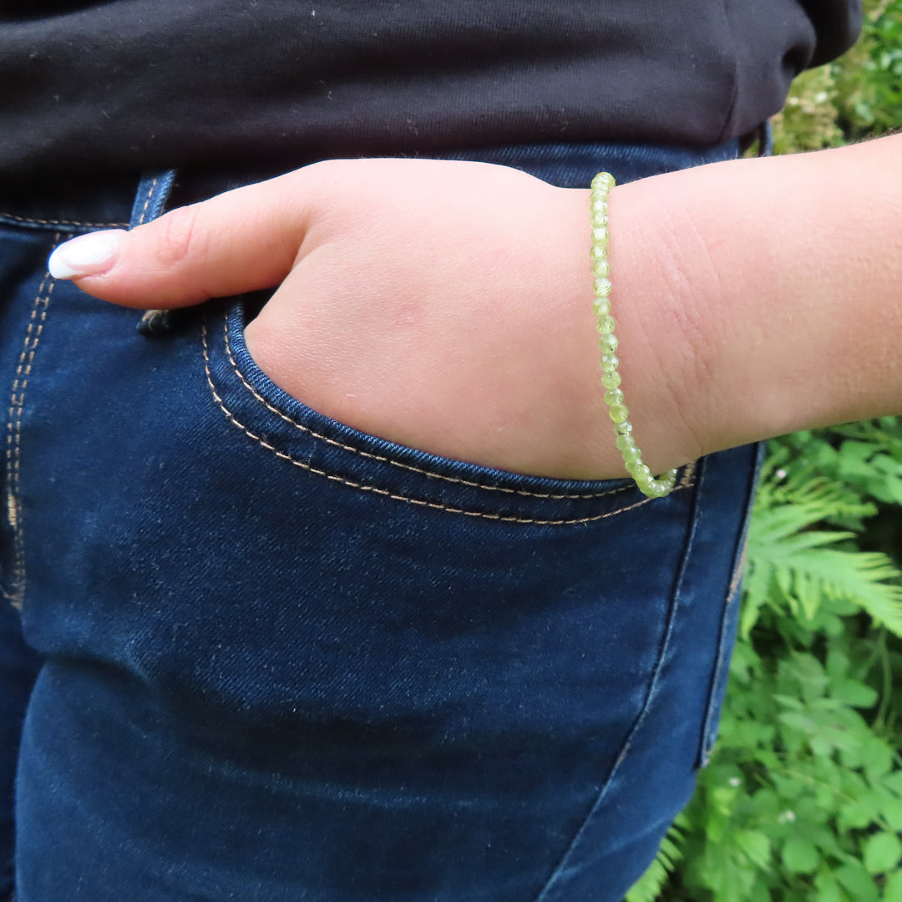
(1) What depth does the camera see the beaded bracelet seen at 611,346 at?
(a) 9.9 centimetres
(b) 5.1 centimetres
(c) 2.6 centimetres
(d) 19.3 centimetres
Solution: d
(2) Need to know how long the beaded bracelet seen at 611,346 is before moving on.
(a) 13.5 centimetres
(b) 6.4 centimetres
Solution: b
